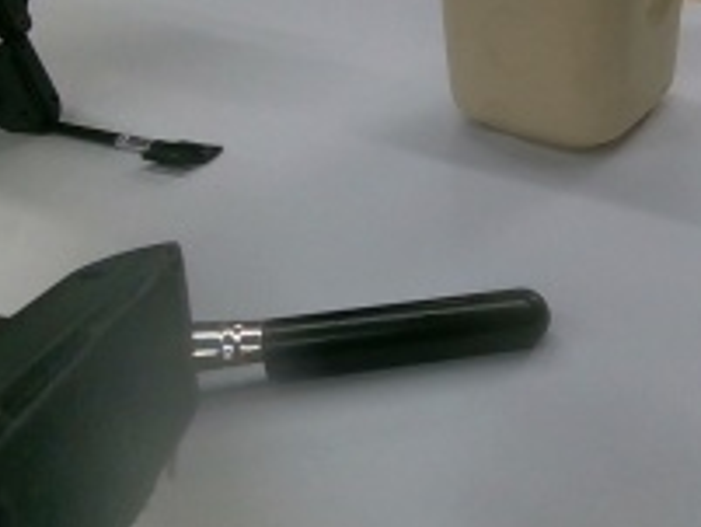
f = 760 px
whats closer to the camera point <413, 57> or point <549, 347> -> point <549, 347>
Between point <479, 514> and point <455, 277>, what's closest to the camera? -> point <479, 514>
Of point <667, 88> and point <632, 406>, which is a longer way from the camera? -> point <667, 88>
